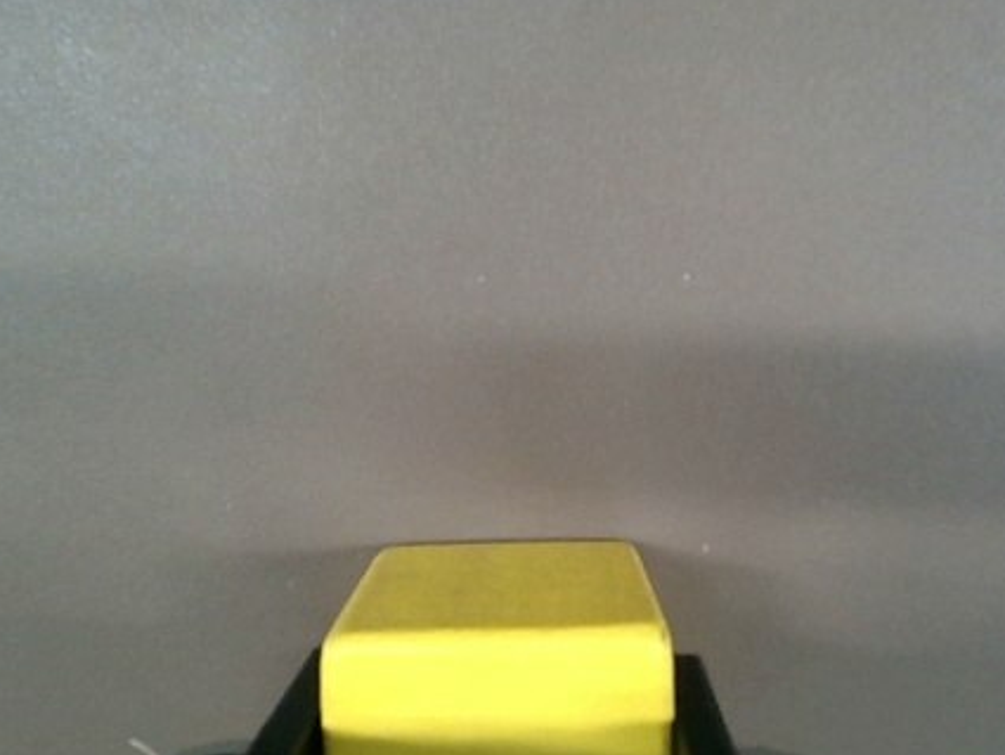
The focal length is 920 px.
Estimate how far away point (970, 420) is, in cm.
17.4
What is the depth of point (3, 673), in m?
0.18
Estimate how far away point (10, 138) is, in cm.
16.2
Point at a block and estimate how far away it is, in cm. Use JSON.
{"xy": [497, 675], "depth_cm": 12.7}
